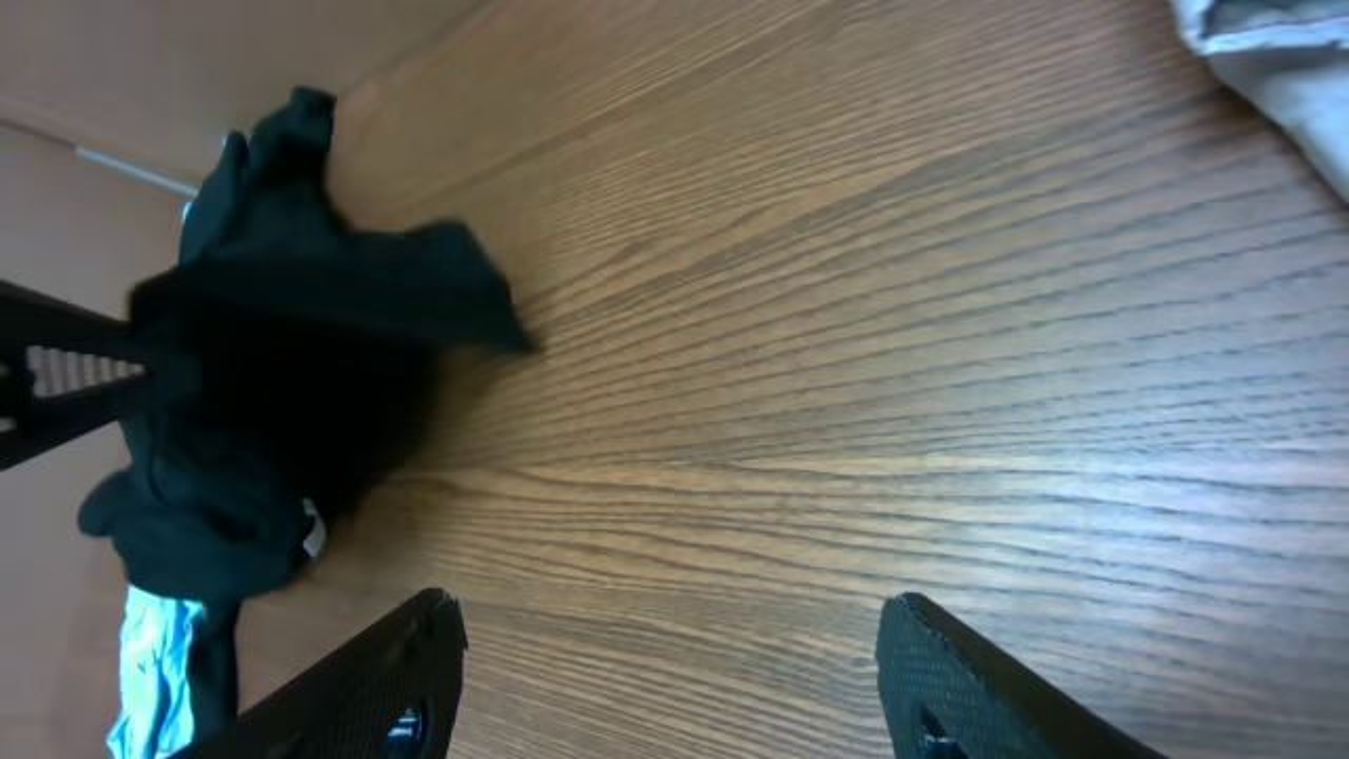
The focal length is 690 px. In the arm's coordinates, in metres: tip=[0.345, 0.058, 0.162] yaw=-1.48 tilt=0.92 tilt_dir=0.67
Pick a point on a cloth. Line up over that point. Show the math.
Cloth: pixel (1272, 43)
Going straight down, the gripper lands at: (968, 603)
Offset right in the image: about 0.102 m
Offset up in the image: about 0.142 m
Image right, in the arm's axes = (cos(yaw), sin(yaw)) = (cos(-1.48), sin(-1.48)) = (0.091, -0.996)
Image up, in the arm's axes = (-sin(yaw), cos(yaw)) = (0.996, 0.091)
Move = offset right * image right + offset up * image up = 0.102 * (0.091, -0.996) + 0.142 * (0.996, 0.091) = (0.151, -0.089) m
Target = tip + move = (0.345, 0.058) + (0.151, -0.089) = (0.496, -0.031) m
Length of the move = sqrt(0.151^2 + (-0.089)^2) = 0.175 m
Already lined up (within 0.02 m)? 0.175 >= 0.02, so no
